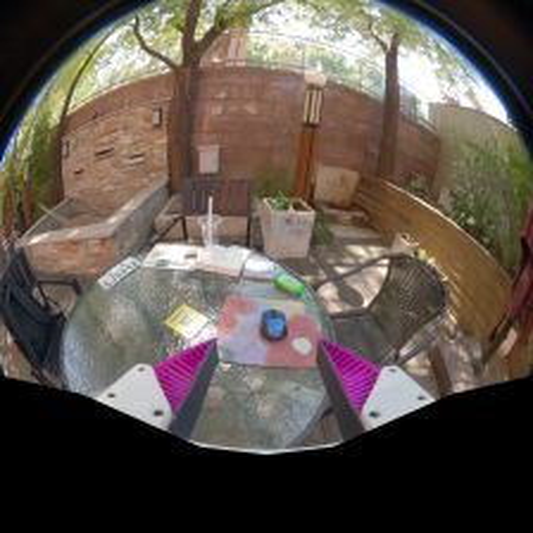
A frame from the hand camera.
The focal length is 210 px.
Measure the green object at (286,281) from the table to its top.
About 2.2 centimetres
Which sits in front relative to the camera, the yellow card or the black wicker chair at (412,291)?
The yellow card
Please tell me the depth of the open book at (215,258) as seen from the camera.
About 66.7 centimetres
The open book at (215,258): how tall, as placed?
About 3.2 centimetres
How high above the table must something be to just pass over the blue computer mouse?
About 3.6 centimetres
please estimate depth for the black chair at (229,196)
About 130.8 centimetres
